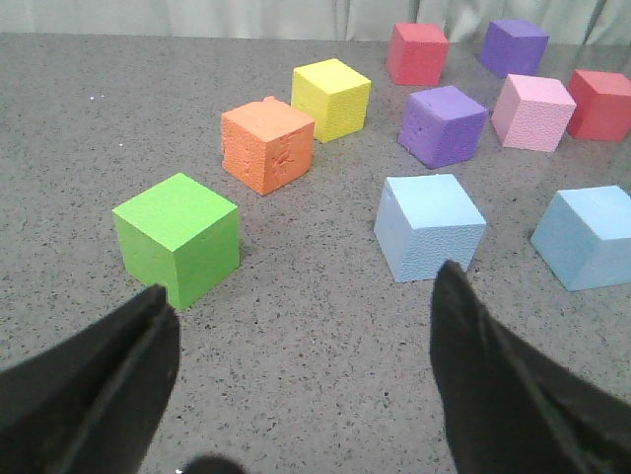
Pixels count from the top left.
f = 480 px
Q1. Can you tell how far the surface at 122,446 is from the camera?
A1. It's roughly 8.6 cm from the lens.

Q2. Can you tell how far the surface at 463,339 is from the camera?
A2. It's roughly 9.8 cm from the lens.

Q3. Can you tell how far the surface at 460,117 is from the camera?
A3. It's roughly 47.6 cm from the lens.

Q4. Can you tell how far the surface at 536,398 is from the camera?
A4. It's roughly 7.5 cm from the lens.

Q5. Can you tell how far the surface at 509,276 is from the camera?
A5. It's roughly 40.1 cm from the lens.

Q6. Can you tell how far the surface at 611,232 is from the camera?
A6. It's roughly 36.3 cm from the lens.

